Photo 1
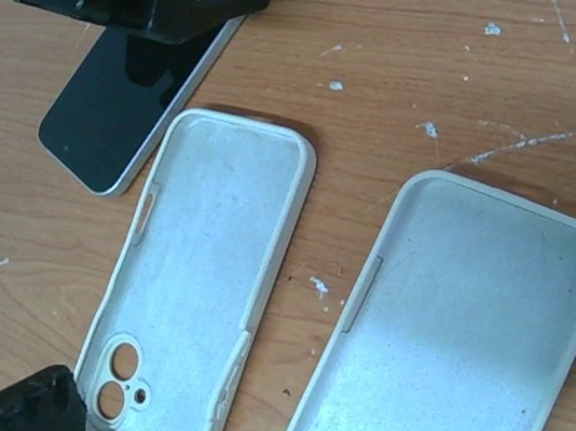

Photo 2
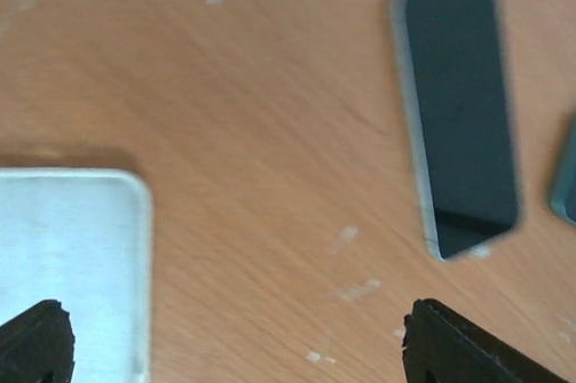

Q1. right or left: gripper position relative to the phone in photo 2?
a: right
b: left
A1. b

